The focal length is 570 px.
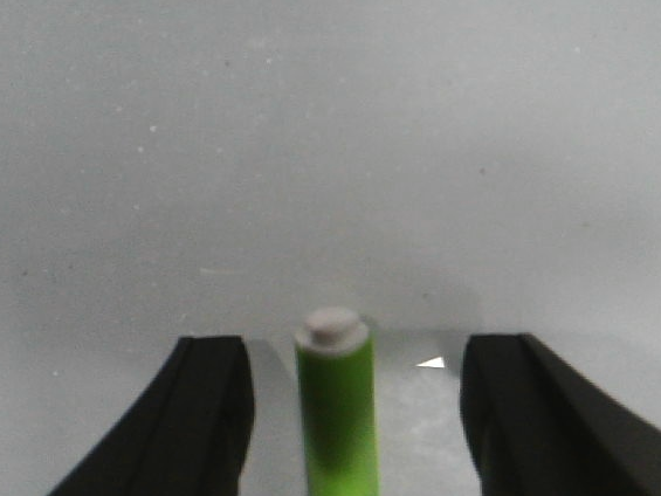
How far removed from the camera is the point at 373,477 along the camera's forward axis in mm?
131

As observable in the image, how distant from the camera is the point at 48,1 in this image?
11.1 cm

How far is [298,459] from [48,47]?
4.09 inches

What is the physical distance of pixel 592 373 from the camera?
130 millimetres

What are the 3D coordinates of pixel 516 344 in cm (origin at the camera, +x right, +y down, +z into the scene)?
(3.5, 1.8, 10.9)

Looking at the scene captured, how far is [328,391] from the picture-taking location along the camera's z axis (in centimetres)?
11.8

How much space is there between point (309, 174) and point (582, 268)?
0.062 m

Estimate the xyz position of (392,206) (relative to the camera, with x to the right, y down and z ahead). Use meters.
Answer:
(0.013, -0.009, 0.121)

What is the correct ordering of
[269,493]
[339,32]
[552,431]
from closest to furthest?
[552,431] < [339,32] < [269,493]

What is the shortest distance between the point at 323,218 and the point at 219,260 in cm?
2.4

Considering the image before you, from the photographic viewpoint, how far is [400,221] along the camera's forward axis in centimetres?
12.2

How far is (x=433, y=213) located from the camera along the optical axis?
0.397 ft

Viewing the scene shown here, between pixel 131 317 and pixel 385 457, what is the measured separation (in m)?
0.066

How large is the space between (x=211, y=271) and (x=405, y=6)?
68 mm

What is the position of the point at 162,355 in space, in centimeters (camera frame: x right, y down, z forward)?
(-3.8, 2.4, 13.1)

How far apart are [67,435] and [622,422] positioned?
0.386 ft

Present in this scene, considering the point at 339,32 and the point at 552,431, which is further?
the point at 339,32

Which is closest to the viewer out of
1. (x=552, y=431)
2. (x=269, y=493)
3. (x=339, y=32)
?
(x=552, y=431)

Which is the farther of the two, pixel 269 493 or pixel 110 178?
pixel 269 493

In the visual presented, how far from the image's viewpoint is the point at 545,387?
0.096m

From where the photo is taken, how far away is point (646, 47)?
11.1 centimetres

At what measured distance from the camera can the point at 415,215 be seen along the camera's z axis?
121mm
